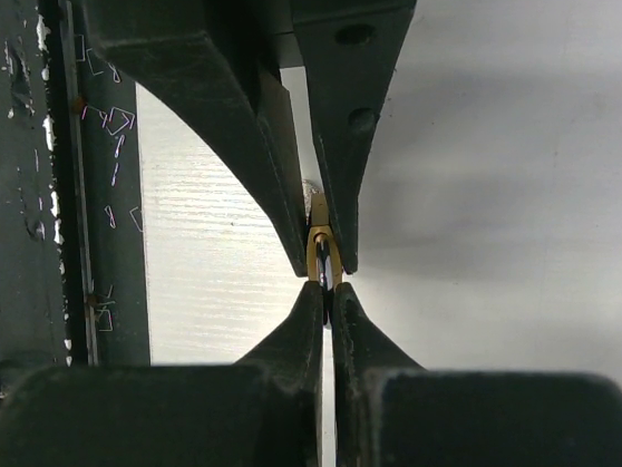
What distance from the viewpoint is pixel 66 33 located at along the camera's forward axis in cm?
22.3

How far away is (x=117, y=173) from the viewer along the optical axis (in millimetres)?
234

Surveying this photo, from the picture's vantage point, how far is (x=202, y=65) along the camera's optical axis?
8.2 centimetres

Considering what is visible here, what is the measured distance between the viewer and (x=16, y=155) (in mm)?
223

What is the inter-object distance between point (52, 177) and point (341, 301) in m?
0.18

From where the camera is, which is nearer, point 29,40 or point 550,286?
point 550,286

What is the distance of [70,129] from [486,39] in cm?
20.4

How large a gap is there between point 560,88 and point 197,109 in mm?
153

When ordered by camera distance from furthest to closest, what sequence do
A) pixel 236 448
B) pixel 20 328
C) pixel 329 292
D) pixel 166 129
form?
pixel 20 328, pixel 166 129, pixel 329 292, pixel 236 448

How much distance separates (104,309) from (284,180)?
0.17m

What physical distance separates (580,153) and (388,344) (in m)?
0.14

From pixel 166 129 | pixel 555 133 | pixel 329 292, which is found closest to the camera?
pixel 329 292

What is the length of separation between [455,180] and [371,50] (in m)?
0.12

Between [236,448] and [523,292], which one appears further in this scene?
[523,292]

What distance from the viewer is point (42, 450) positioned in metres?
0.03

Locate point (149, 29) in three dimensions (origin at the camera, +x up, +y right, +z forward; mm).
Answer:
(34, -27, 73)

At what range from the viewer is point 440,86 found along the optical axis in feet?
0.60

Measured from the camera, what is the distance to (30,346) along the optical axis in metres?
0.24

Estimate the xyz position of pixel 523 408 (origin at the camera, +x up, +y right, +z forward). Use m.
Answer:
(-0.013, 0.016, 0.032)

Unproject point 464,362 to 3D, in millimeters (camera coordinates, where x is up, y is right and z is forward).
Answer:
(-61, 72, 200)

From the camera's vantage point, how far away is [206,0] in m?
0.07

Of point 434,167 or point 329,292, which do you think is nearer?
point 329,292

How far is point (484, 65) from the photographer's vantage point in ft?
0.59
